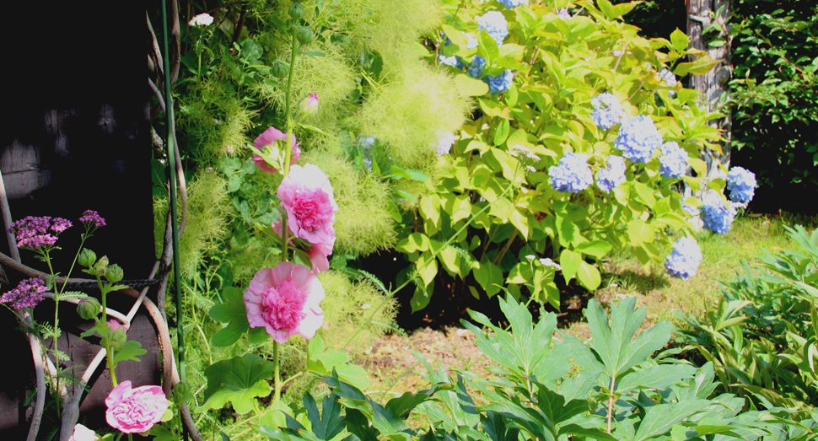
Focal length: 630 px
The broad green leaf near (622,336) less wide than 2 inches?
no
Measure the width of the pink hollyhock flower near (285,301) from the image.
about 4.0 inches
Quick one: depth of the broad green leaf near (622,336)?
about 26.0 inches
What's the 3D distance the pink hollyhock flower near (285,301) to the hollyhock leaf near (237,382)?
about 6.4 inches
